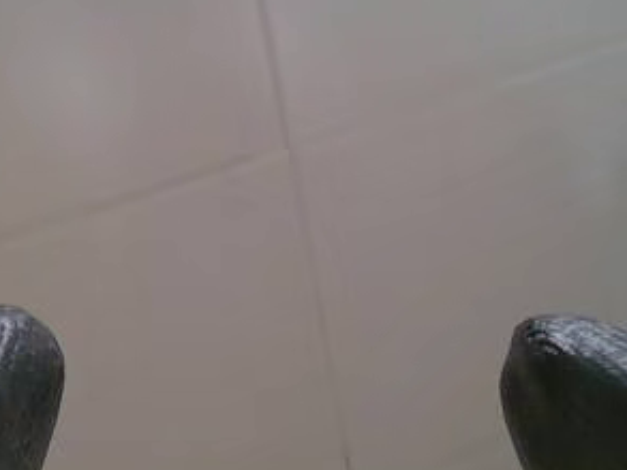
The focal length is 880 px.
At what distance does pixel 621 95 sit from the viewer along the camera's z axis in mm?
475

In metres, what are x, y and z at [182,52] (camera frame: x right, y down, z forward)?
(-0.057, -0.080, 0.378)

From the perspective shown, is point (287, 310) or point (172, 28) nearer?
point (172, 28)

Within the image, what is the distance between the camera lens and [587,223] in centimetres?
51.7

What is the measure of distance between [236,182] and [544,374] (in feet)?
1.098

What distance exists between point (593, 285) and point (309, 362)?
0.182m

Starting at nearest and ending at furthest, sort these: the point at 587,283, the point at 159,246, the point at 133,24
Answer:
the point at 133,24 < the point at 159,246 < the point at 587,283

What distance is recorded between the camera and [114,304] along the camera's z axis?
435 mm

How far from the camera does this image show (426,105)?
43.7 cm

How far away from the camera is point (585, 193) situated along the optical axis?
0.504 metres

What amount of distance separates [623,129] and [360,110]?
157mm

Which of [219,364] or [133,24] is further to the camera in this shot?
[219,364]

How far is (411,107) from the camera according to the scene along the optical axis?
1.426ft

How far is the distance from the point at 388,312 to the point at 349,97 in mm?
141

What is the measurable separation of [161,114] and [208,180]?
0.043 metres

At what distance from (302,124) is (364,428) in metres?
0.220

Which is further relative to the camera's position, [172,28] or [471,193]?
[471,193]

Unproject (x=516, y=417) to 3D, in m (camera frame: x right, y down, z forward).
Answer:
(0.024, 0.021, 0.104)

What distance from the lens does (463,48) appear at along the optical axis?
0.426 meters

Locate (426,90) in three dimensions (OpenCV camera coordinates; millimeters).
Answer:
(54, -70, 433)

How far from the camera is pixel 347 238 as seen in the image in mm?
464

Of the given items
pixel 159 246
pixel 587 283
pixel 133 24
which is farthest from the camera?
pixel 587 283

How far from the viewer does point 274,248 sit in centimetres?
45.2
